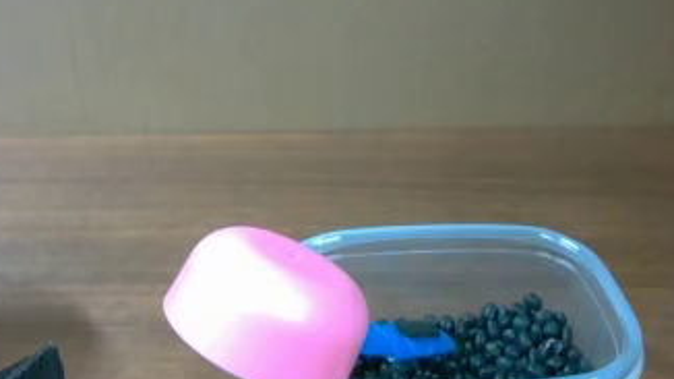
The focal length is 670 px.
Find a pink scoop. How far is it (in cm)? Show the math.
Pixel: (263, 303)
Edges: (185, 264), (355, 357)
Size in pixels = √((355 - 185)² + (357 - 264)²) = 194 px
True size ≈ 6.7 cm
Distance from the camera = focal length × true size / size in pixels = 670 × 6.7 / 194 = 23.1 cm
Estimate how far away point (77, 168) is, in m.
0.563
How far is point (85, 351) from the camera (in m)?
0.369
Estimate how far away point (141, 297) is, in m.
0.410
